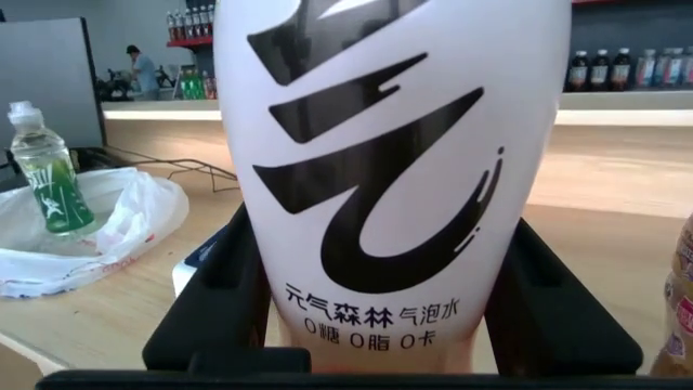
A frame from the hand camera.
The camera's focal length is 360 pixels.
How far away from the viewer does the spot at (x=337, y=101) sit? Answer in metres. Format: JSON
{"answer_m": 0.054}
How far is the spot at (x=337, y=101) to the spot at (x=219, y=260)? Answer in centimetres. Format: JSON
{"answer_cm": 5.5}
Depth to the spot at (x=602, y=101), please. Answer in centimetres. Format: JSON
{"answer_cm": 46.2}
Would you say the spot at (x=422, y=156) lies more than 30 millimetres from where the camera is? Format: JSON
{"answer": true}
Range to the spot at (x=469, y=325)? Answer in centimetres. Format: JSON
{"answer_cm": 8.6}
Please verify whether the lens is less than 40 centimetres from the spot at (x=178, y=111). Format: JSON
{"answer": false}
